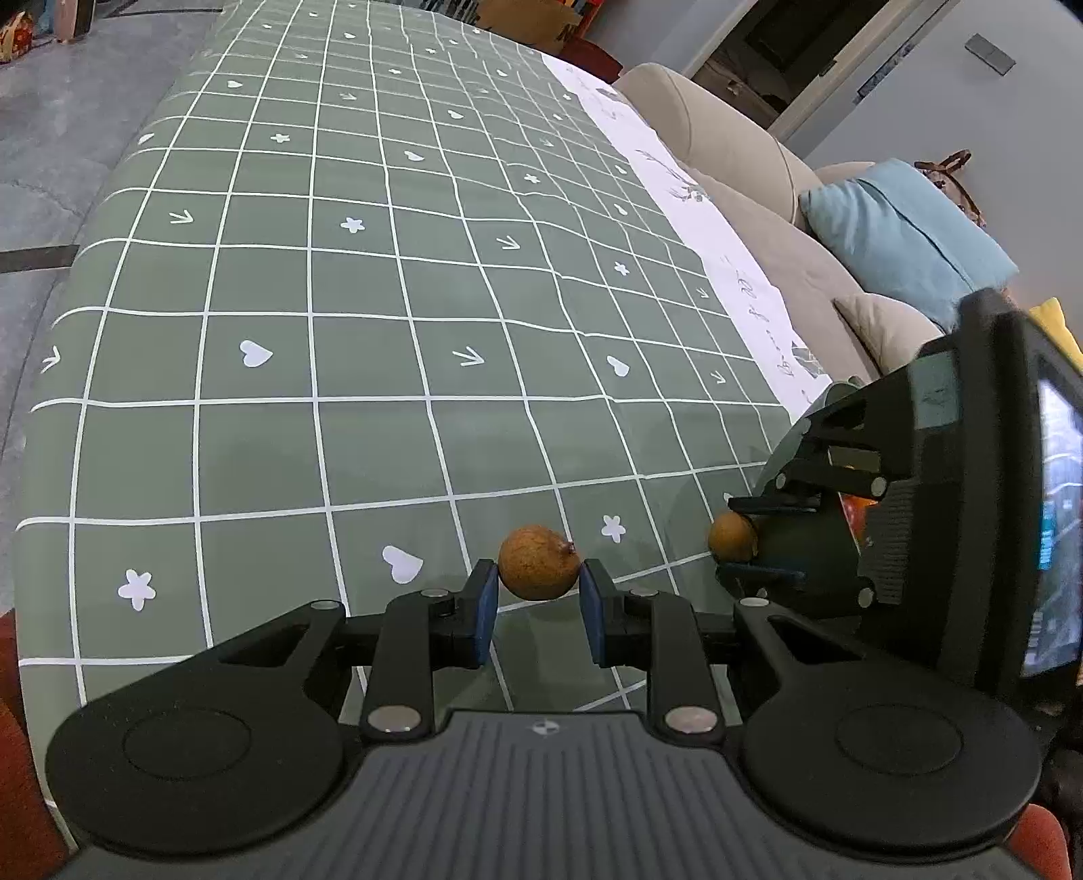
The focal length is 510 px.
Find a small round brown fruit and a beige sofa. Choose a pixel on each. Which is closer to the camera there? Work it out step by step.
Small round brown fruit: at (540, 564), depth ~ 14.5 cm
Beige sofa: at (738, 197), depth ~ 70.2 cm
Depths: 14.5 < 70.2
Closer to the camera: small round brown fruit
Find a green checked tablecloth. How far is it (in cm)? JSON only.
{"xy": [339, 353], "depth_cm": 20.5}
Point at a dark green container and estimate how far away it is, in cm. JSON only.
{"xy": [806, 545], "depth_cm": 21.7}
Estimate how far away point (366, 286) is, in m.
0.231
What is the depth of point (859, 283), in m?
0.861
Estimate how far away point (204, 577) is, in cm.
13.7
